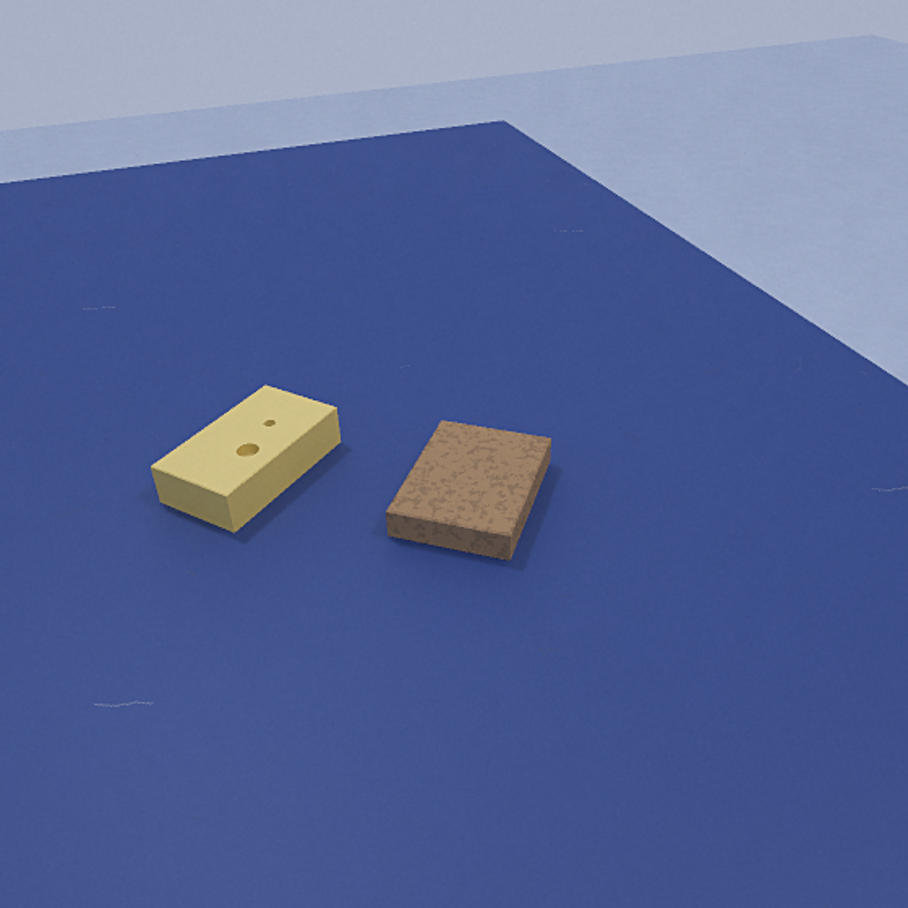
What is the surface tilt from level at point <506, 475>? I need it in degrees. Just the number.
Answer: 0
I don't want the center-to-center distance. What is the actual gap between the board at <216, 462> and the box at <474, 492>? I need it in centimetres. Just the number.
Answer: 4
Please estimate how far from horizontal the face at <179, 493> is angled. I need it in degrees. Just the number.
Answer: 90
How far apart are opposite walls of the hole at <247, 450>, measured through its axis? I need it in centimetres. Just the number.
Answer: 1
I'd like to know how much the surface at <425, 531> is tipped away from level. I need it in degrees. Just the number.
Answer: 90
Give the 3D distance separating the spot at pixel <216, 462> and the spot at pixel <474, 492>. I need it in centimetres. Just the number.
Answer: 10
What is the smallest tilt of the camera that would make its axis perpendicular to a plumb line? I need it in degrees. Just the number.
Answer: 36
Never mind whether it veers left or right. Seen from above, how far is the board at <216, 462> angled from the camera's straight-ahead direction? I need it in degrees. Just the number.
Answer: 31
